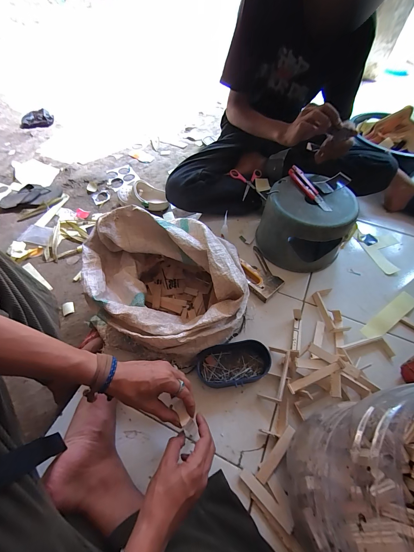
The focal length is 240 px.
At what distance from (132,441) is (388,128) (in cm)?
134.8

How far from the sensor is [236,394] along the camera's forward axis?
0.520 metres

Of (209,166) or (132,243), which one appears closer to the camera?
(132,243)

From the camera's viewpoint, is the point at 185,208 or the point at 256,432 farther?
the point at 185,208

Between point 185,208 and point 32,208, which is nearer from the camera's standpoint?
point 185,208

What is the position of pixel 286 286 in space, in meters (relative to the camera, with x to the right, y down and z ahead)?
(0.220, 0.029, 0.675)

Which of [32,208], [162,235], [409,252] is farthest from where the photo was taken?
[32,208]

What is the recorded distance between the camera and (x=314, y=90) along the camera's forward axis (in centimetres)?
78.1

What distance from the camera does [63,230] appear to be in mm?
1011

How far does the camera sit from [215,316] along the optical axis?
465 millimetres

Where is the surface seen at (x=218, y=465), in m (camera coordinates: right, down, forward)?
(0.021, 0.346, 0.445)

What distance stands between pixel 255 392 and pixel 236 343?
0.357 feet

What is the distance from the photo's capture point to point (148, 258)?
75.8 cm

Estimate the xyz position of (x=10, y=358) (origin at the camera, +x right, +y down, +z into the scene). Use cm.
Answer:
(-23.8, 10.1, 29.5)

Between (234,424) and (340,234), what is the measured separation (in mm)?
494

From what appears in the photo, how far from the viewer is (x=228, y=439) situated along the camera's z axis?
47.3cm

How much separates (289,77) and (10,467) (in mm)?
1048

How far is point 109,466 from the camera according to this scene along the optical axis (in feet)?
1.359

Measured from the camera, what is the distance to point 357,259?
2.360 ft

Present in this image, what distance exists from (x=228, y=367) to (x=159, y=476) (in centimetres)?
24.8

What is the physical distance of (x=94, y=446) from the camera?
41.9 centimetres

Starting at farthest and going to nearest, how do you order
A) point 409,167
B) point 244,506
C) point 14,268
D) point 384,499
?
1. point 409,167
2. point 14,268
3. point 244,506
4. point 384,499

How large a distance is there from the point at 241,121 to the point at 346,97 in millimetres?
387
